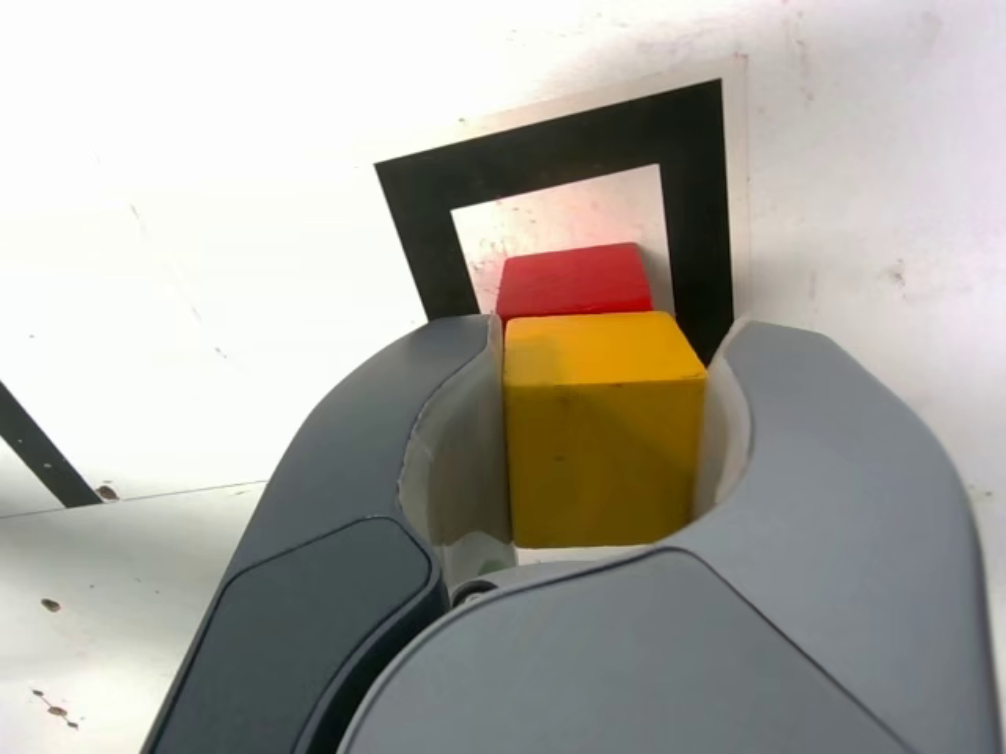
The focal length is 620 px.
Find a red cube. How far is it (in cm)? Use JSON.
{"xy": [572, 283], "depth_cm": 16.5}
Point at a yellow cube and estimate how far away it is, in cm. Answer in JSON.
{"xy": [601, 423], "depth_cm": 11.1}
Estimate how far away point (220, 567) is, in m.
0.287
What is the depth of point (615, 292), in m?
0.155
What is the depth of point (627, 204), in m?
0.179
